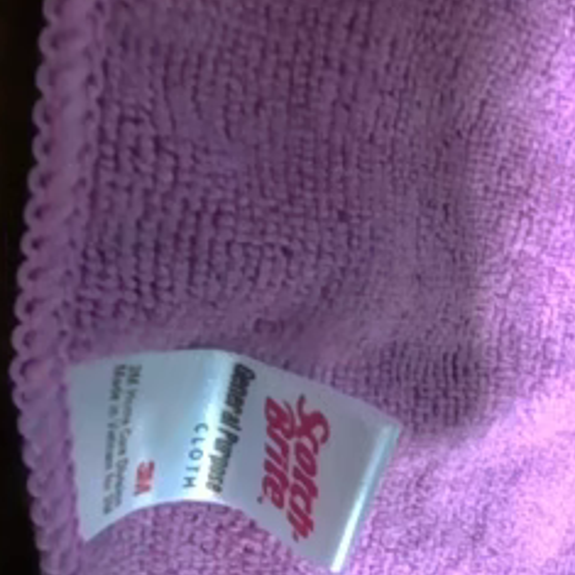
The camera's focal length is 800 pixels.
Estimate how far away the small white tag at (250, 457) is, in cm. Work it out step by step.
Actual size ≈ 3.2 cm
Edges: (71, 435), (379, 474)
Size in the image = sqrt((379 - 71)^2 + (474 - 435)^2) = 310 px
Distance from the camera = focal length * actual size / size in the image = 800 * 3.2 / 310 = 8.3 cm
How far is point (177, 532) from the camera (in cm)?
9.0
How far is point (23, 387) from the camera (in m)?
0.067
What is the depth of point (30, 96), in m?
0.071
